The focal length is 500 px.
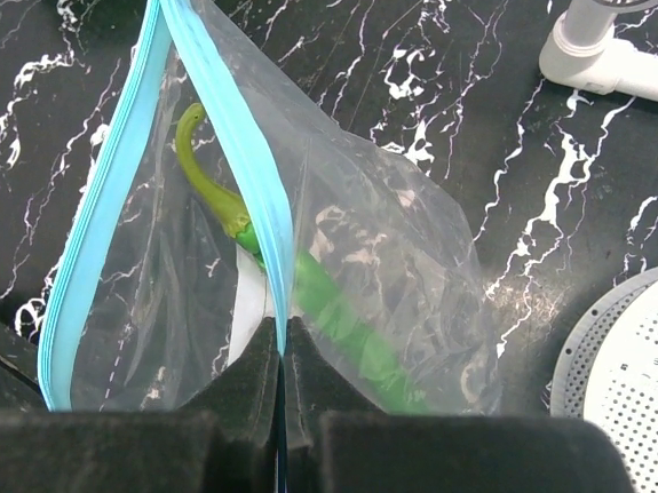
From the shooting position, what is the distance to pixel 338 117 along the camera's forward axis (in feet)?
1.263

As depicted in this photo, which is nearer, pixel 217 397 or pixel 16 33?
pixel 217 397

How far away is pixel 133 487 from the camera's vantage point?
0.097 feet

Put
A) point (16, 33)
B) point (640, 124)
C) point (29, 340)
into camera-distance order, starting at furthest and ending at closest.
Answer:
point (16, 33)
point (29, 340)
point (640, 124)

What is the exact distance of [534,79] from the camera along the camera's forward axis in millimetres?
366

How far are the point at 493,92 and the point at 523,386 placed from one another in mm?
206

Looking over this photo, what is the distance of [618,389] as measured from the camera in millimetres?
265

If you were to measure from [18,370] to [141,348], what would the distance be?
4.71 inches

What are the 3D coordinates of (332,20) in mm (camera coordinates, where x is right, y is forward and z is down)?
(2, 398, -179)

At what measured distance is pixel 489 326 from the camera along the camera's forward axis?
1.126 feet

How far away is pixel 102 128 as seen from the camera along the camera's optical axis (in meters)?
0.418

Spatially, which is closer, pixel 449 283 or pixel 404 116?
pixel 449 283

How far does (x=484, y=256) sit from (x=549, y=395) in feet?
0.325

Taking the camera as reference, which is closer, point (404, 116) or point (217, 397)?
point (217, 397)

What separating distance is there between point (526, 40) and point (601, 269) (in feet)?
0.558

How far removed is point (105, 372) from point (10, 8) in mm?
362

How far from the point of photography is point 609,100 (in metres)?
0.355

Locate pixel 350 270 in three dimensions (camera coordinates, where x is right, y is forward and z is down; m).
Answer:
(0.015, 0.357, 0.017)

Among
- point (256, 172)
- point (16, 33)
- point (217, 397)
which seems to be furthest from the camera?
point (16, 33)

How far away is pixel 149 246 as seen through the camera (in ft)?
1.286

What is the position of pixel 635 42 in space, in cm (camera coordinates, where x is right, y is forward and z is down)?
(20.8, 35.9, -13.9)

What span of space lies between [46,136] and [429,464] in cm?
48.5

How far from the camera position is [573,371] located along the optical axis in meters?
0.326
